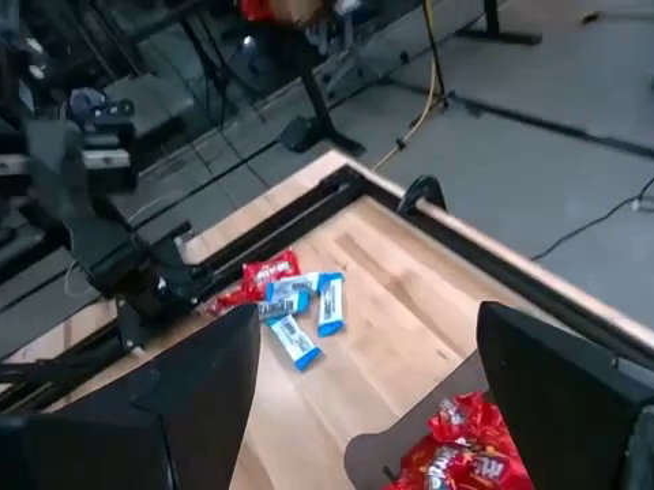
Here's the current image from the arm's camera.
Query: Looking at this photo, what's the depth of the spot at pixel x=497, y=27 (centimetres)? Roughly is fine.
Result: 296 centimetres.
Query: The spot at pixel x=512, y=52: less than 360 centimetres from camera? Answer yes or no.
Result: Yes.
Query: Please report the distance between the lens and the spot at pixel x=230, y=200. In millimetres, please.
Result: 2619 millimetres.
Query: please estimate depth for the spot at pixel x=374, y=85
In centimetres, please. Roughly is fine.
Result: 316 centimetres.
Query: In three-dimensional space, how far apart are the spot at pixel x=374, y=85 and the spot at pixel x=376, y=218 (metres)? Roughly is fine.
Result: 2.74 metres.
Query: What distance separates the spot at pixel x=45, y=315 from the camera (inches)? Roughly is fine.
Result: 101 inches.
